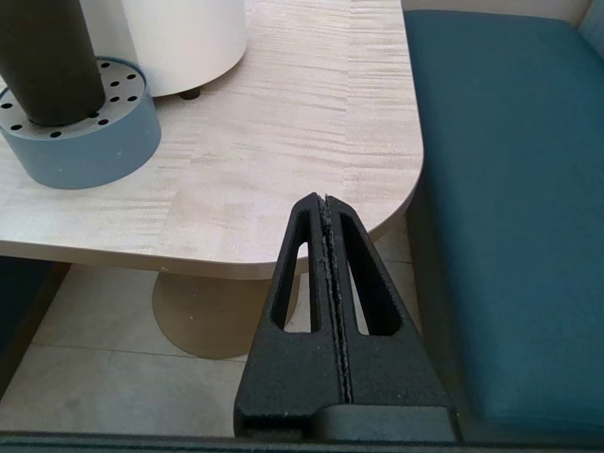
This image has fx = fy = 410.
Camera distance of the spot at pixel (146, 353)? Roughly is fine. Don't use digits. -> One hundred five centimetres.
I want to know how far the spot at pixel (81, 83) is from the camera. Roughly is fine. Don't use digits. -> Twenty-nine centimetres.
Checking: how far is the spot at pixel (0, 417) from my camera right now? Roughly is fine. Don't use digits. -> Ninety-four centimetres.
Looking at this photo, what's the depth of the spot at pixel (162, 21)? Roughly is fine. Don't use digits. -> Thirty-four centimetres.
